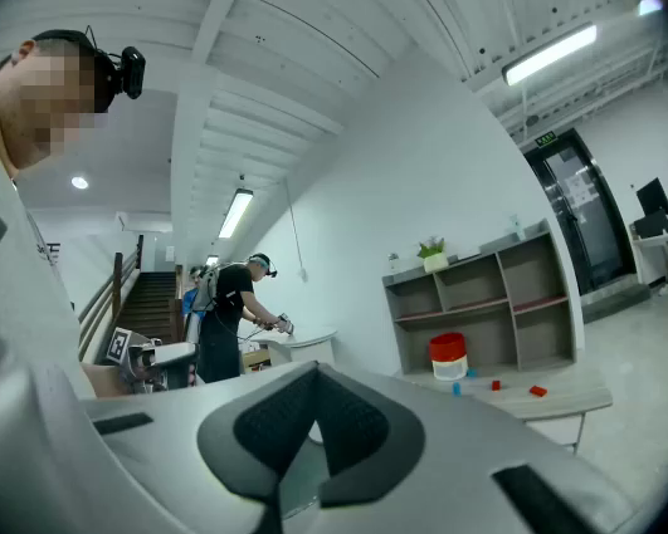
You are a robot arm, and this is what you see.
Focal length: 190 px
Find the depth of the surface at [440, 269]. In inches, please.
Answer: 33.9 in
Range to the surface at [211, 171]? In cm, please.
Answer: 162.4 cm
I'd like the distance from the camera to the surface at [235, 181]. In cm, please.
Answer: 188.9 cm
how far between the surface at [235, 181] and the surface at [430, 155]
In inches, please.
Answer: 77.6 in
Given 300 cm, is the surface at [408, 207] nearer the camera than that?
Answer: yes
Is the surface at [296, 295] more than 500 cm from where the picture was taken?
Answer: no
